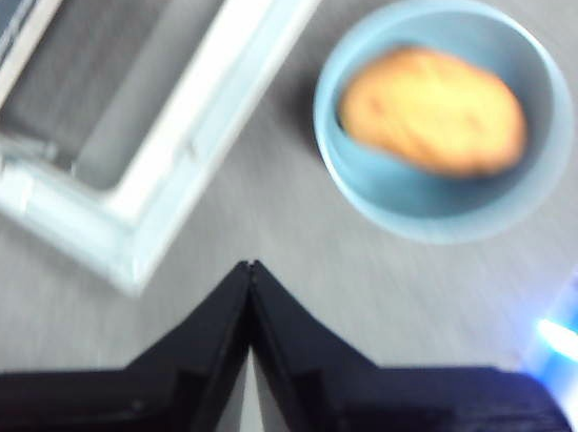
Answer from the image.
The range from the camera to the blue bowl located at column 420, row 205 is 0.267 m.
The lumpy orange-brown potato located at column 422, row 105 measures 0.059 m across.
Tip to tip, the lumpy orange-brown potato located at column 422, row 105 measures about 0.095 m.
